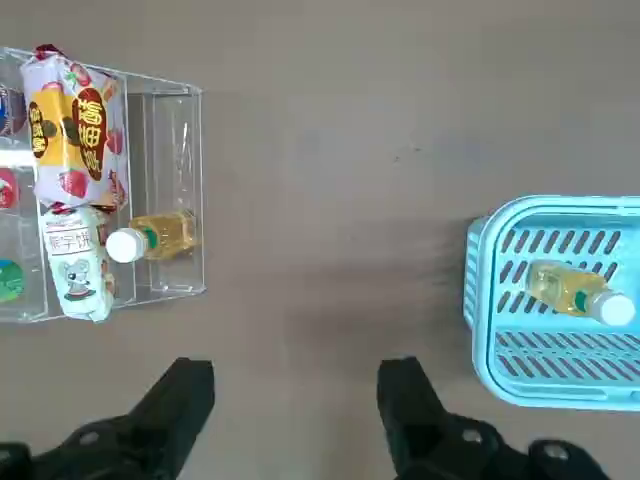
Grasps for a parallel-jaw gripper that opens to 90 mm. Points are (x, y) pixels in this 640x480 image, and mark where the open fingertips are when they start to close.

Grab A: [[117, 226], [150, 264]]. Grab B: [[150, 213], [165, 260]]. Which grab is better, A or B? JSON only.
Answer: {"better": "A", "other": "slips"}

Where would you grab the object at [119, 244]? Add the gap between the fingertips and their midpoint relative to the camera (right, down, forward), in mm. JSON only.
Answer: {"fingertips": [[131, 218], [145, 265]], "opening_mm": 61, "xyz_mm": [-229, -2, 479]}

